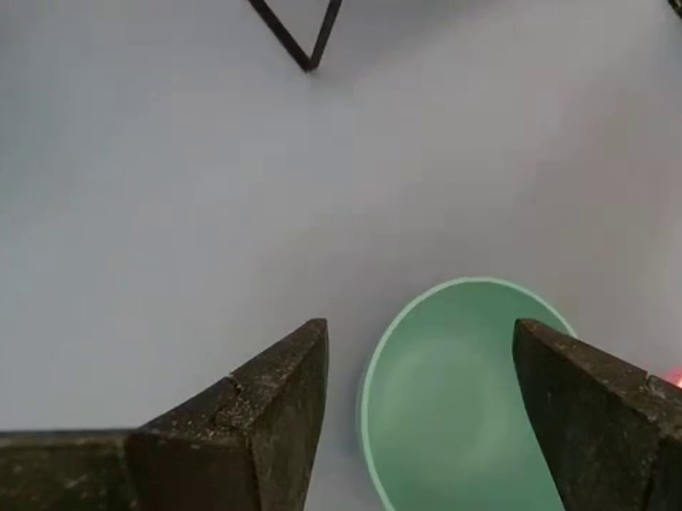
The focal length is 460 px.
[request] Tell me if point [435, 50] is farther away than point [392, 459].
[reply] Yes.
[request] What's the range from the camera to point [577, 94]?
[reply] About 43cm.
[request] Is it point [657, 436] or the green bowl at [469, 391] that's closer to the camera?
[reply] Point [657, 436].
